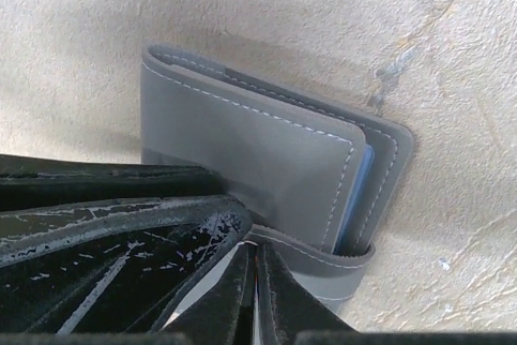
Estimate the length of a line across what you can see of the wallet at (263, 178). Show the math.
Actual span ≈ 7.9 cm
Endpoints: (142, 135), (381, 220)
Span in pixels = sqrt((381 - 142)^2 + (220 - 135)^2) = 254 px
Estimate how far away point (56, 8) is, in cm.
14.7
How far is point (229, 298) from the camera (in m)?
0.096
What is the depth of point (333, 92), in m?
0.129
